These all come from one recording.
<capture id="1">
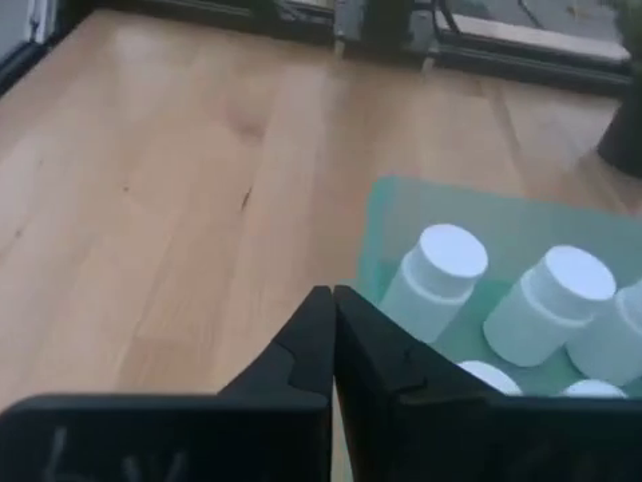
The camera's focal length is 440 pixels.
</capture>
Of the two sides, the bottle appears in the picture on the right.
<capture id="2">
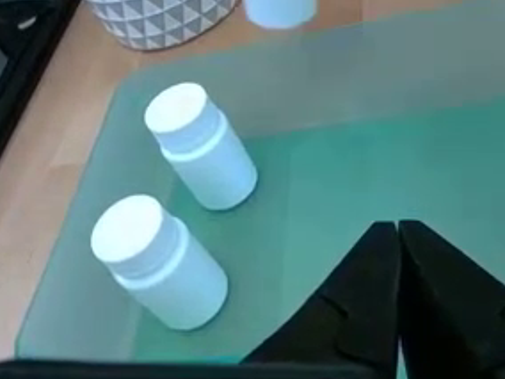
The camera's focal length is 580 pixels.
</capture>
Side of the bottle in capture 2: left.
